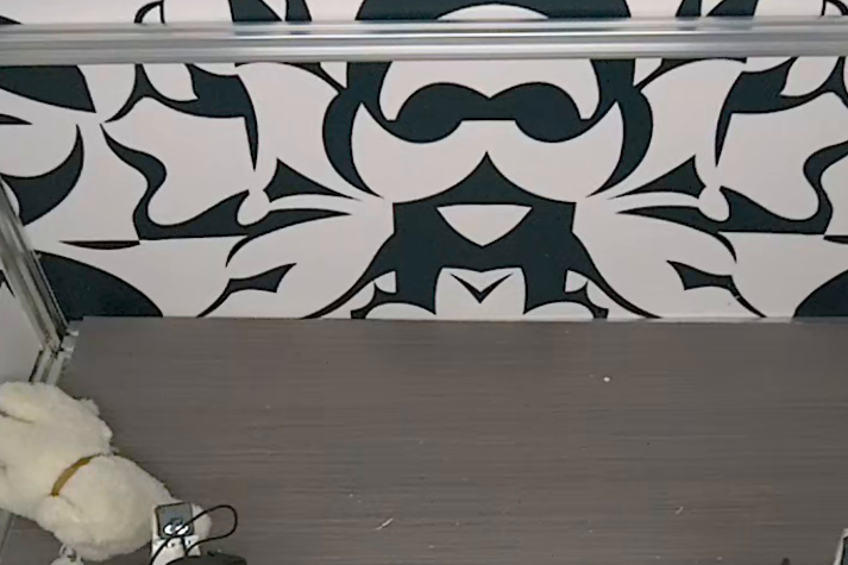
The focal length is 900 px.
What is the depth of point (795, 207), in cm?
114.2
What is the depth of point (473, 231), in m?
1.165
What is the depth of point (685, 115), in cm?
104.4
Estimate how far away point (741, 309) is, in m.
1.260
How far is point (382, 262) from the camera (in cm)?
119.7
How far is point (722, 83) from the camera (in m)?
1.012
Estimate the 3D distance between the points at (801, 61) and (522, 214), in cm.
35.7
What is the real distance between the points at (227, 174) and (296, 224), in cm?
10.6
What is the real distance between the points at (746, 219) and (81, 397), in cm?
85.4
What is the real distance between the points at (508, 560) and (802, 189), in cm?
58.7
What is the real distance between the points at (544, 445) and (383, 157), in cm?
39.8
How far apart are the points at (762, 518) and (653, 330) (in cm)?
32.8
